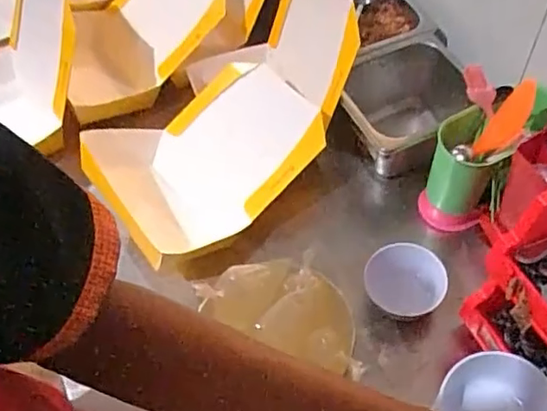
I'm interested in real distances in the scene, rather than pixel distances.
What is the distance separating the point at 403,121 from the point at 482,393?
480 mm

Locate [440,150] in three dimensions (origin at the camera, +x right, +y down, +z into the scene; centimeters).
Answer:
(20.1, -6.5, 68.4)

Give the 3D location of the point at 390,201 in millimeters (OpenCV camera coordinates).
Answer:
(167, -5, 814)

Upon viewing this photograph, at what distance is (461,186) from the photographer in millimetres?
709

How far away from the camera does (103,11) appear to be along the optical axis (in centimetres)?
97.1

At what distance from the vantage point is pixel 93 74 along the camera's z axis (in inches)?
39.07

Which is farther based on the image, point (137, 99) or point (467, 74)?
point (137, 99)

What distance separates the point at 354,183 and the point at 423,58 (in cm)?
19.8

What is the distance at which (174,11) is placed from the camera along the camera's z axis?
993 millimetres

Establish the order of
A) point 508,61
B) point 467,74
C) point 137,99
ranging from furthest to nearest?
1. point 508,61
2. point 137,99
3. point 467,74

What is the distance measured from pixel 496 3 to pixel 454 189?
503 millimetres

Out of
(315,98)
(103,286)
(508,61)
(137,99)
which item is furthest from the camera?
(508,61)

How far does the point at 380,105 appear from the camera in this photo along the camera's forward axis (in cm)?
85.4

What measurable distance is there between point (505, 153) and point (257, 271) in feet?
1.021

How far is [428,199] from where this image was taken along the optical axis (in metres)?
0.742

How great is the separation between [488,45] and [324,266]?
703 mm

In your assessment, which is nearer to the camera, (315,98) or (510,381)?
(510,381)

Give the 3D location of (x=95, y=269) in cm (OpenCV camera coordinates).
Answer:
(-11.2, 4.1, 37.2)

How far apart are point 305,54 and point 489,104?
1.117 ft

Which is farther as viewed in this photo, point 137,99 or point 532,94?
point 137,99

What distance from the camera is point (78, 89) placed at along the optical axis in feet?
3.282

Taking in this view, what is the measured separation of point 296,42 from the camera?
0.905 m

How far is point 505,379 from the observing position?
1.525 feet
